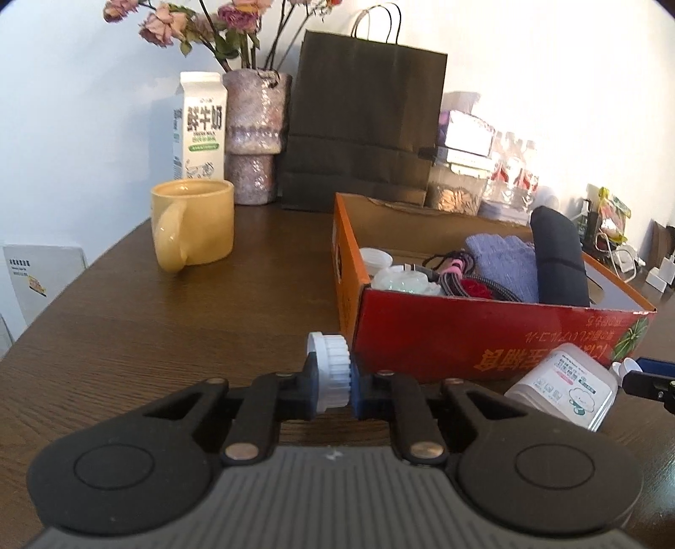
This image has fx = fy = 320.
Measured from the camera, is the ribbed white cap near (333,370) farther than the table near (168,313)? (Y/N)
N
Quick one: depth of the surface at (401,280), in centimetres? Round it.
Depth: 22 centimetres.
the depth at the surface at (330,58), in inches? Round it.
It's roughly 17 inches from the lens.
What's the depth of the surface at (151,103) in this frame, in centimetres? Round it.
The depth is 51 centimetres.
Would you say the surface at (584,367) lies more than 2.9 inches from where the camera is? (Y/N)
Y
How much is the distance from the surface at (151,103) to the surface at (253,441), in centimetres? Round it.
72 centimetres
